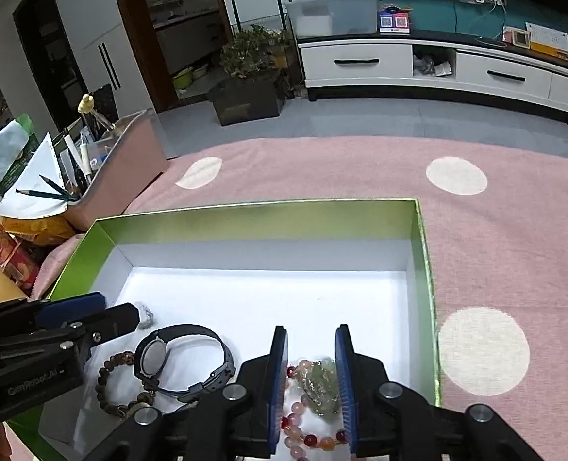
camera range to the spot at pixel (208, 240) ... 0.232 m
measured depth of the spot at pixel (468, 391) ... 0.142 m
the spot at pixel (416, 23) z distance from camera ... 1.351 m
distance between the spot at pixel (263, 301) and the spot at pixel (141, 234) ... 0.125 m
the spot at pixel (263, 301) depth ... 0.228 m
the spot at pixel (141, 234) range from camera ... 0.246 m
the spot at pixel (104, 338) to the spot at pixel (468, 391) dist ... 0.222 m
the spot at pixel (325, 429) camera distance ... 0.148 m
